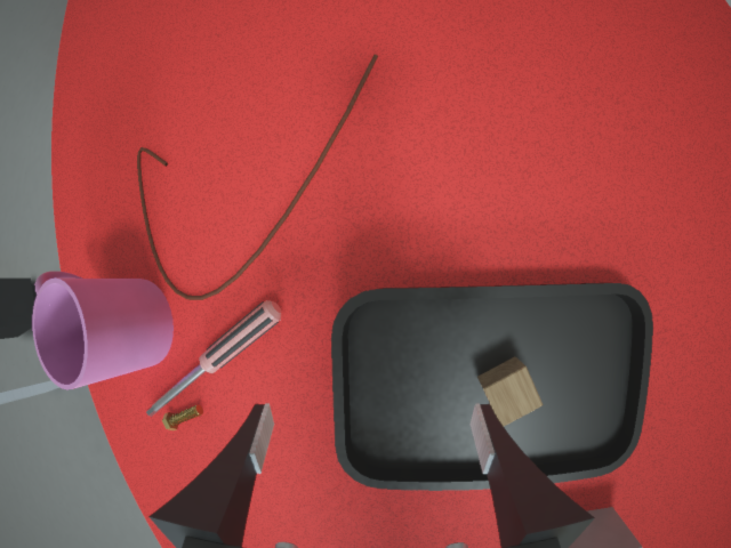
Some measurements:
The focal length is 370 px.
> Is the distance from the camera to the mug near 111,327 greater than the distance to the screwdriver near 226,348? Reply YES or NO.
NO
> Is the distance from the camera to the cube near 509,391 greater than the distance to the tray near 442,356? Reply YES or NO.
NO
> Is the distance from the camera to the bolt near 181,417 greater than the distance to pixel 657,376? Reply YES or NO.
YES
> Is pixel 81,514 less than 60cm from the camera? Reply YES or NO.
NO
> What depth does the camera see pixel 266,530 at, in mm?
The depth is 223mm.
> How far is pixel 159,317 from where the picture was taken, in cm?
It's 22.2cm away.
